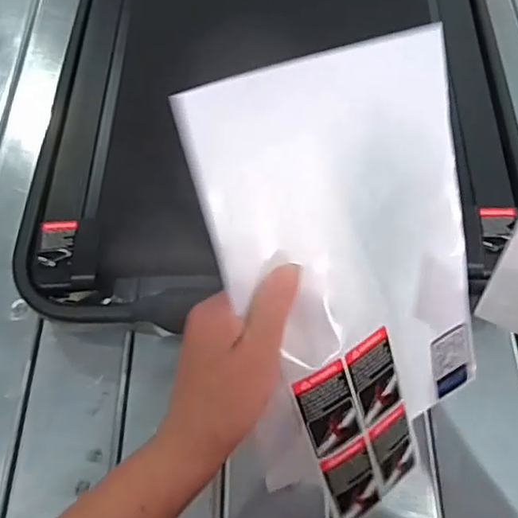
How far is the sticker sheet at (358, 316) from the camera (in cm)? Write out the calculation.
Opposite edges: (261, 69), (374, 506)
Physical size ≈ 28.4 cm
Apparent size = sqrt((374 - 261)^2 + (506 - 69)^2) = 451 px
Focal length ≈ 580 px
Distance from the camera = focal length * physical size / apparent size = 580 * 28.4 / 451 = 36.5 cm
